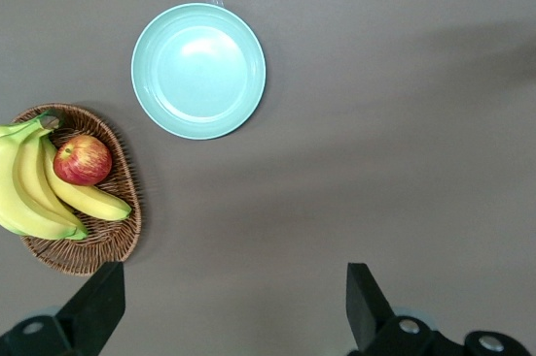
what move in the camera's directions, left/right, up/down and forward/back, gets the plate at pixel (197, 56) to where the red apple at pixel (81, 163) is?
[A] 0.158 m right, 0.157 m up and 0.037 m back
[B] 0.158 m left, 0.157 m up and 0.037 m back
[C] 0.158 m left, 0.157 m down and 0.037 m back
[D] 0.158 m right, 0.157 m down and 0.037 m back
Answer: C
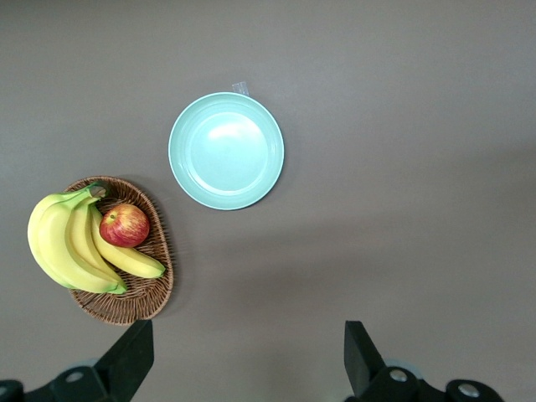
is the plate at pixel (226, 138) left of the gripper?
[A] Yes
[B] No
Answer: A
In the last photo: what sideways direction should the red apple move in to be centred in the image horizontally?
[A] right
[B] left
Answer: A
